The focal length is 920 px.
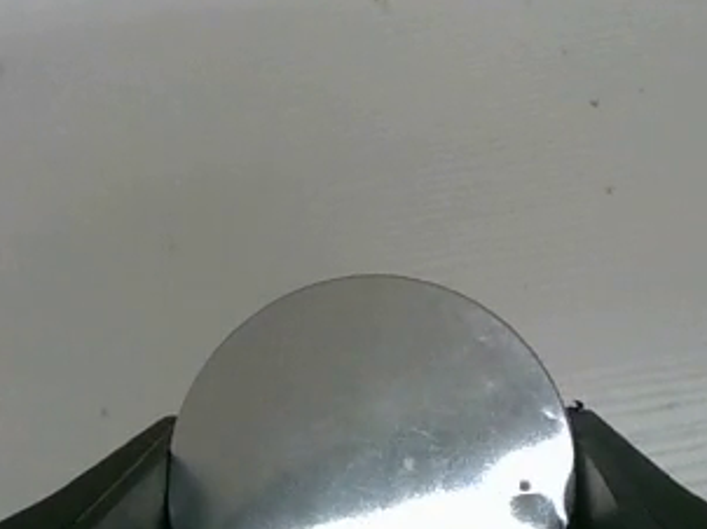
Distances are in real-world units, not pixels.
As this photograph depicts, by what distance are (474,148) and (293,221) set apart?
64 millimetres

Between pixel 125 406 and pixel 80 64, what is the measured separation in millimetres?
123

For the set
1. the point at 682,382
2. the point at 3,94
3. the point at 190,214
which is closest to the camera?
the point at 682,382

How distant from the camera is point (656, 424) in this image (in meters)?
0.270

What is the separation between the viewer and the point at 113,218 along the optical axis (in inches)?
12.06

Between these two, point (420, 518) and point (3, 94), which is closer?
point (420, 518)

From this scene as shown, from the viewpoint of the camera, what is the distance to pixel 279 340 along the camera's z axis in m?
0.127

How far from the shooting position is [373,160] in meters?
0.308

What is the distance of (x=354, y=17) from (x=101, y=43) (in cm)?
8.9

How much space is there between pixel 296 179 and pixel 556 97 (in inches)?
3.62

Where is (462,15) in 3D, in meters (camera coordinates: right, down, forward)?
(0.038, -0.087, 0.326)

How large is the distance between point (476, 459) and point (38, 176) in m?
0.237

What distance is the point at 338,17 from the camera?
0.328 m

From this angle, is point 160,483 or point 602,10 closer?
point 160,483

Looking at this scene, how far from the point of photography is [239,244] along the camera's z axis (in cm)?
30.0

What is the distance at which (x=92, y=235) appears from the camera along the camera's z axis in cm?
30.5

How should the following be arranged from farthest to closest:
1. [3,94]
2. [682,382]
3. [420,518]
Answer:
1. [3,94]
2. [682,382]
3. [420,518]

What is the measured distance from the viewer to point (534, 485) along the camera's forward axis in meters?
0.115

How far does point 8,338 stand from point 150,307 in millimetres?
45

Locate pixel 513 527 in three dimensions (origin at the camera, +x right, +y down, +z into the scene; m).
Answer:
(0.020, 0.033, 0.113)

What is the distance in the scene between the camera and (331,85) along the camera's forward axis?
31.9 cm

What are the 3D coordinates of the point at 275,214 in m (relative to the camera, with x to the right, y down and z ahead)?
(-0.025, -0.016, 0.303)

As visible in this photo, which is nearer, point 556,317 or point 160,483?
point 160,483
